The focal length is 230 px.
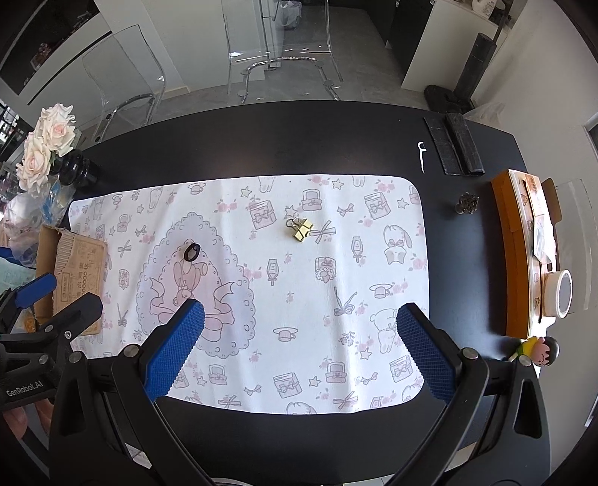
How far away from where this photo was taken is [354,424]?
0.277 m

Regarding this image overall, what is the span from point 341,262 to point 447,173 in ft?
0.863

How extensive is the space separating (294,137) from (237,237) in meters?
0.195

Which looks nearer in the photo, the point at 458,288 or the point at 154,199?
the point at 458,288

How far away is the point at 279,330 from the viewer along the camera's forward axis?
31.1cm

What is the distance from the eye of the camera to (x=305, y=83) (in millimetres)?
1234

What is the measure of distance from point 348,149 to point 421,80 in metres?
1.454

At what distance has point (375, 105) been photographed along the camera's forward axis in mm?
380

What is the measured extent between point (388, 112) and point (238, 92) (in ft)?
2.425

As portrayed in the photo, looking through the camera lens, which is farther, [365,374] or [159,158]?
[159,158]

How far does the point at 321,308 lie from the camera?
0.315m

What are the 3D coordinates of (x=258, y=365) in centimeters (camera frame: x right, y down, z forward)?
(-5.9, 18.0, 30.1)

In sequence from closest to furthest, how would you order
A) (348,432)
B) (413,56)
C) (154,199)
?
(348,432), (154,199), (413,56)

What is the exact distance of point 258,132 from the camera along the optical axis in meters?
0.373

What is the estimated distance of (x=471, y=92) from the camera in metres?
0.933

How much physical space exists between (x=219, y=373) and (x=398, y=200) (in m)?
0.391

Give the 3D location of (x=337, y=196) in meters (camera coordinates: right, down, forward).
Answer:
(0.059, -0.071, 0.345)

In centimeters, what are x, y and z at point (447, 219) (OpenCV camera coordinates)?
(25.4, -3.8, 33.4)

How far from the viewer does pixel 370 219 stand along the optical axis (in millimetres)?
338

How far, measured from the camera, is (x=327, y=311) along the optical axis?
0.314 m

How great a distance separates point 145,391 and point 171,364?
2.7 centimetres

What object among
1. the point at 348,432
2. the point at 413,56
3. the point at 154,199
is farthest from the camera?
the point at 413,56

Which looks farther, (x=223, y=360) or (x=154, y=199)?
(x=154, y=199)
